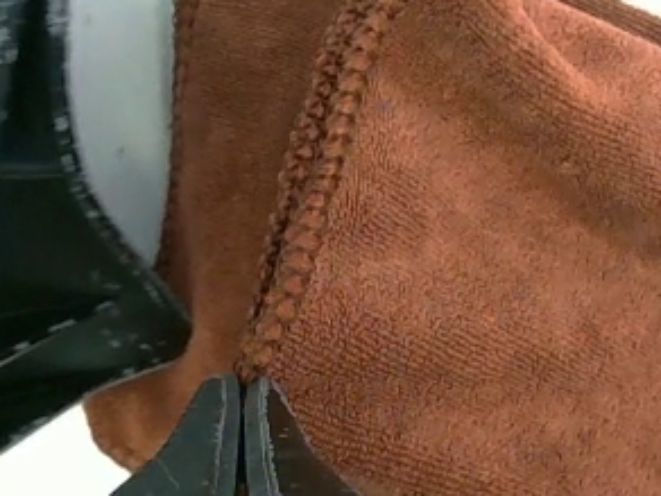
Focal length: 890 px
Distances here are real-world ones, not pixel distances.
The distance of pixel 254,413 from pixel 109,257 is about 6.4 centimeters.
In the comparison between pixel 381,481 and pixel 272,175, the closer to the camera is pixel 381,481.
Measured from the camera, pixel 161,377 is 22.2 centimeters away.
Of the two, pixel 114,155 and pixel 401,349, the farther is pixel 114,155.
